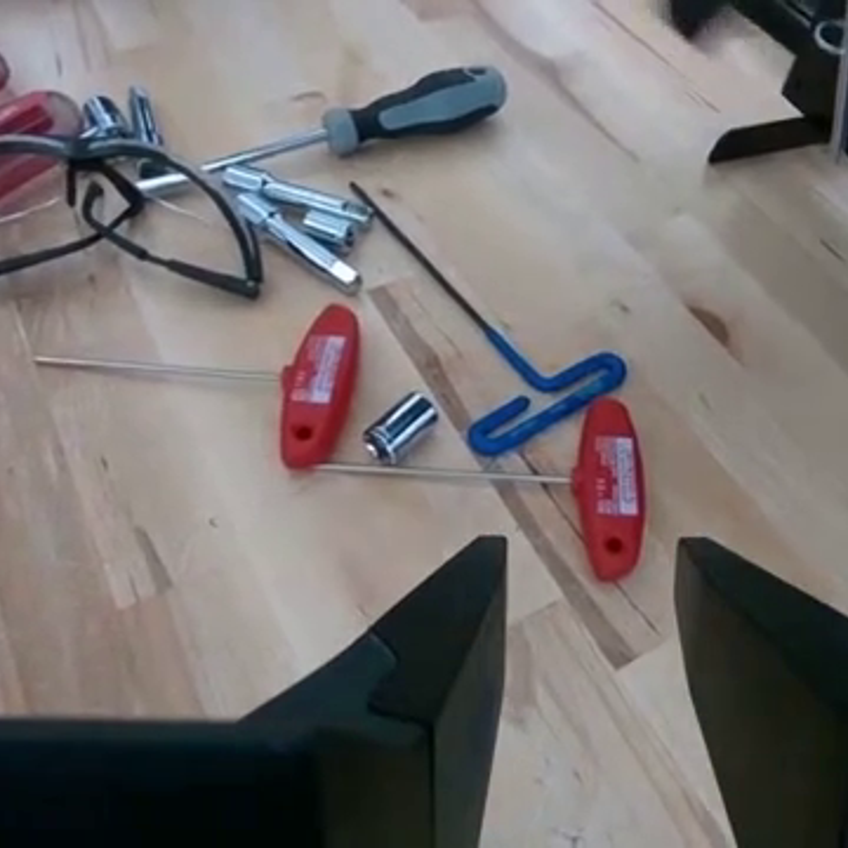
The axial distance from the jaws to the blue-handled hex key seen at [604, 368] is 22 cm.
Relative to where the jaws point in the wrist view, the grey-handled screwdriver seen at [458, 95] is 8 cm up.
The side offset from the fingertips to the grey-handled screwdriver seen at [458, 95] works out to 4 cm to the left.
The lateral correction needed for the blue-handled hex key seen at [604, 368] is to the right.
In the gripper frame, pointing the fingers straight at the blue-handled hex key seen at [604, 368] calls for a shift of 2 cm to the right and 4 cm down.
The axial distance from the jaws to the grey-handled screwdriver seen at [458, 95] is 34 cm.
